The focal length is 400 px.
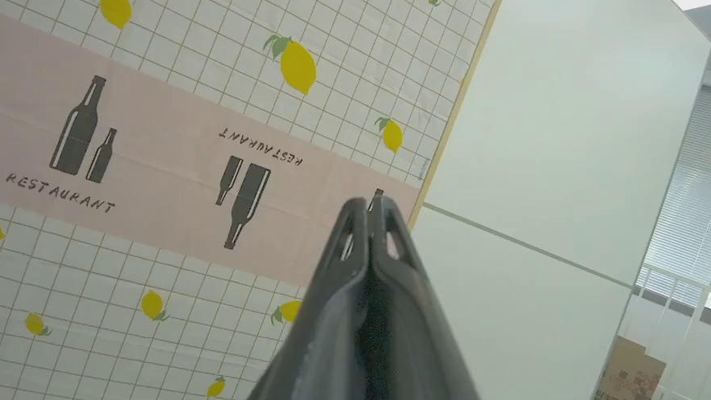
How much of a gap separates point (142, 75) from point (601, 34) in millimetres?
1326

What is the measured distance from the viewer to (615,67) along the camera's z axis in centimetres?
128.3

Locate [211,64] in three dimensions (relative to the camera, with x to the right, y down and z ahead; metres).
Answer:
(-0.285, -0.268, 0.763)

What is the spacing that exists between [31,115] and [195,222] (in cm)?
34.1

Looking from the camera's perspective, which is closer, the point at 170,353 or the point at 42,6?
the point at 42,6

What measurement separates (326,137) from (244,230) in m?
0.265

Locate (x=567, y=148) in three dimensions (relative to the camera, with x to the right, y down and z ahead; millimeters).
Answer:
(661, -164, 1228)

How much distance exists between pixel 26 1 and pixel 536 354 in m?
1.674

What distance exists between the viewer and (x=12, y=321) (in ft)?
2.353

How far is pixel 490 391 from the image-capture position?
4.428ft

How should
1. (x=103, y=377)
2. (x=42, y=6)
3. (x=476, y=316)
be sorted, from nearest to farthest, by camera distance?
1. (x=42, y=6)
2. (x=103, y=377)
3. (x=476, y=316)

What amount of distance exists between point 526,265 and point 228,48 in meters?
1.092

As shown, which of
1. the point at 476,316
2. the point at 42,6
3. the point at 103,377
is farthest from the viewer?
the point at 476,316

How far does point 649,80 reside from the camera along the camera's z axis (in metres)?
1.313

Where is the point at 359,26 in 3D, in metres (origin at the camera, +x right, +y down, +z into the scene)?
(0.007, -0.383, 0.854)

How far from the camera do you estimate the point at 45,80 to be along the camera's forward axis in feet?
2.215

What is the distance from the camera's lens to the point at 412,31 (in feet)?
2.944

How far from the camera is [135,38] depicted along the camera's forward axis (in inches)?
28.04

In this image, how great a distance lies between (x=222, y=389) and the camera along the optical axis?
865 mm

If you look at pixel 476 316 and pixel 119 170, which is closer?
pixel 119 170

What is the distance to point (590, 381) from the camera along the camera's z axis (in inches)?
58.21

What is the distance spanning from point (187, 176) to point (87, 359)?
1.346 feet

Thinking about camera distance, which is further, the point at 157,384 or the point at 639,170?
the point at 639,170
